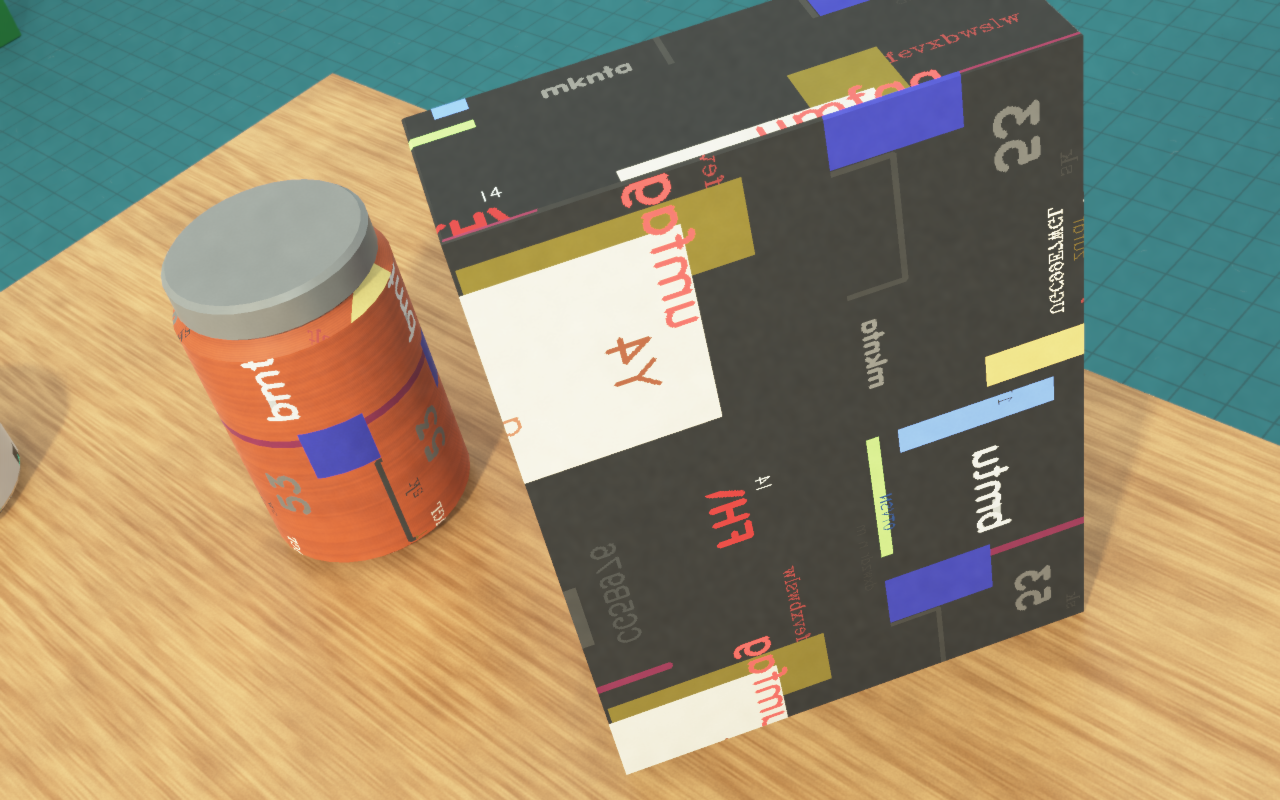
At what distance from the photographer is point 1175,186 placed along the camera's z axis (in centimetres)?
206.9

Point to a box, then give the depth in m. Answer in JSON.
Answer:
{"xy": [785, 344], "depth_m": 0.403}

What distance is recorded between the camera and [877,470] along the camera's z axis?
0.442 metres

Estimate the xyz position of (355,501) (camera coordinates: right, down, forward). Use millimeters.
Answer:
(-103, 37, 564)

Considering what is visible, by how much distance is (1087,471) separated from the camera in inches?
21.88

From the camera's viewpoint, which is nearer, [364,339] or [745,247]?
[745,247]

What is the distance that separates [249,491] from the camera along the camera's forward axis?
0.634 meters

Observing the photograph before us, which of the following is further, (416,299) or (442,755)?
(416,299)

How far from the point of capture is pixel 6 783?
54.7 cm

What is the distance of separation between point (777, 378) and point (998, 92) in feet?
0.301

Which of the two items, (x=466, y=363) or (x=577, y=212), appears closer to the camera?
(x=577, y=212)

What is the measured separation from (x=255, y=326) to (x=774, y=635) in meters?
0.195

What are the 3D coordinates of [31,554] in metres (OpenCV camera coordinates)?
(-0.246, 0.062, 0.632)

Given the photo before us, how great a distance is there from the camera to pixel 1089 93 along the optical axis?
225.9 centimetres

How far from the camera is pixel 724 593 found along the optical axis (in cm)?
45.7

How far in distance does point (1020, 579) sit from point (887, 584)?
47 millimetres

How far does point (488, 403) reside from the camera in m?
0.645

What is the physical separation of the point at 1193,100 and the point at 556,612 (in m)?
1.897
